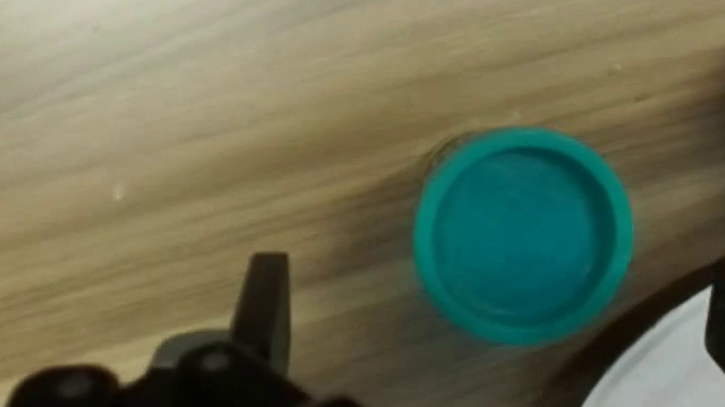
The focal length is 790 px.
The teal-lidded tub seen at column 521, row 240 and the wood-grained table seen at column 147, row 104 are 11 cm apart.
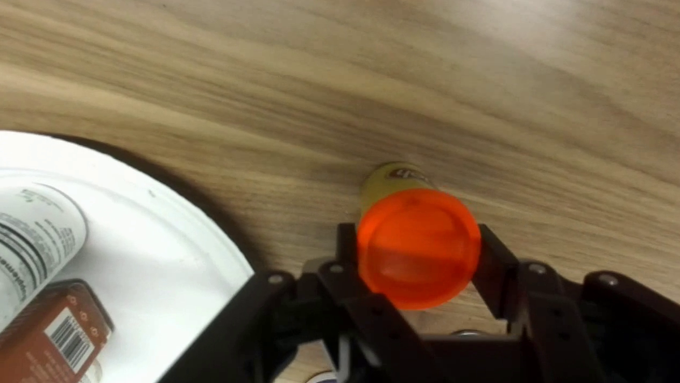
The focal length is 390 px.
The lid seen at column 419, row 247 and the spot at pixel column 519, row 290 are 5 cm apart.
